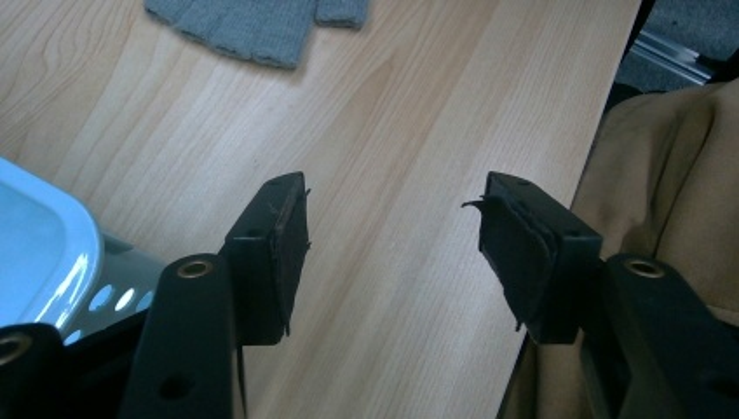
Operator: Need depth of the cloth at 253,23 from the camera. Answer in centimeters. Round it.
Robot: Estimated at 21 centimeters.
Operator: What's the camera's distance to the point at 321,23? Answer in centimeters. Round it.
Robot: The point at 321,23 sits about 22 centimeters away.
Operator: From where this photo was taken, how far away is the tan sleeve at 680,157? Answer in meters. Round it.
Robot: It's 0.21 meters away.
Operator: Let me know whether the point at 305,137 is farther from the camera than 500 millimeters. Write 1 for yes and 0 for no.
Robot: 0
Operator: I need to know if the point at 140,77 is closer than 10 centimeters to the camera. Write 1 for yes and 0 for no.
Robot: 0
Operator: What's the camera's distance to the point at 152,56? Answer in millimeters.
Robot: 203 millimeters, roughly.
